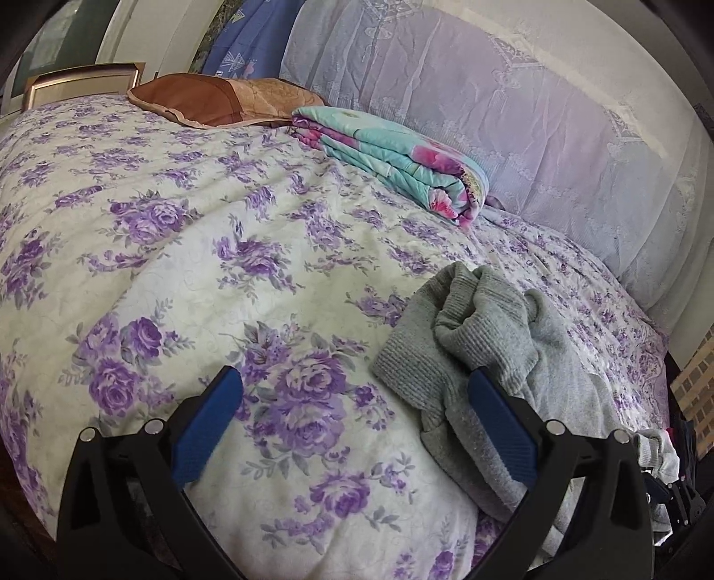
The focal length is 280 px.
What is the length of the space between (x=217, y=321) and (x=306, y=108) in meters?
0.586

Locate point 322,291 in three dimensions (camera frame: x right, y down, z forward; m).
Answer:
(-0.019, -0.001, 0.167)

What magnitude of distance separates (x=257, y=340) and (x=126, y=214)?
0.416ft

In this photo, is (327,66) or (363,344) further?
(327,66)

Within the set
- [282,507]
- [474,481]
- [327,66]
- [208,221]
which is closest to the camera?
[282,507]

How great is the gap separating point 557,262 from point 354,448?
811 mm

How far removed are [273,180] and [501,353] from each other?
27.4 centimetres

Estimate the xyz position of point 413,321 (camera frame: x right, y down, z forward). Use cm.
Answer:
(3.0, 1.4, 13.7)

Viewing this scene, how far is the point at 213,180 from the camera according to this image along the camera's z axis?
22.0 cm

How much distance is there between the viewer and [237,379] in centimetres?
9.5

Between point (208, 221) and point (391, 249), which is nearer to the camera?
point (208, 221)

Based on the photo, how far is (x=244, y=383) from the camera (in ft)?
0.325

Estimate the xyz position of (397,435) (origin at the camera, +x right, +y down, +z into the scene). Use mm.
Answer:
(18, 60, 105)

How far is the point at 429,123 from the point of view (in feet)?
2.396

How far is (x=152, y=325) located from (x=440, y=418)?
0.128 meters

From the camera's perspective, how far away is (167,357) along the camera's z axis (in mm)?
86

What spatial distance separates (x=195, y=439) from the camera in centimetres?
6.6

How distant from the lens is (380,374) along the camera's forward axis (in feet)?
0.402

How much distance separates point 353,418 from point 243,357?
52mm

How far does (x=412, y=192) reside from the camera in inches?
18.58

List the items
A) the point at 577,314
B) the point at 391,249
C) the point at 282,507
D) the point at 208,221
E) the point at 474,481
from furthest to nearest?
the point at 577,314
the point at 391,249
the point at 208,221
the point at 474,481
the point at 282,507

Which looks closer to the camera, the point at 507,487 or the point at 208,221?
the point at 507,487

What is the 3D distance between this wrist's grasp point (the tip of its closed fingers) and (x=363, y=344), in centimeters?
1.6

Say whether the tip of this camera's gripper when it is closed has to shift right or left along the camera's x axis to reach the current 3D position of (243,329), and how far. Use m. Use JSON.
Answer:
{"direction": "left", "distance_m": 0.050}

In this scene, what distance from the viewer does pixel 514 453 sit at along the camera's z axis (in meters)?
0.064

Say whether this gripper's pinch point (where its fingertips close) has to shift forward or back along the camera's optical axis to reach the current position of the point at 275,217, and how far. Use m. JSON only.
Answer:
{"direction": "forward", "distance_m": 0.079}

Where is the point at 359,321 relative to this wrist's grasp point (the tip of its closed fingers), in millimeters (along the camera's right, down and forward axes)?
(3, -19, 28)
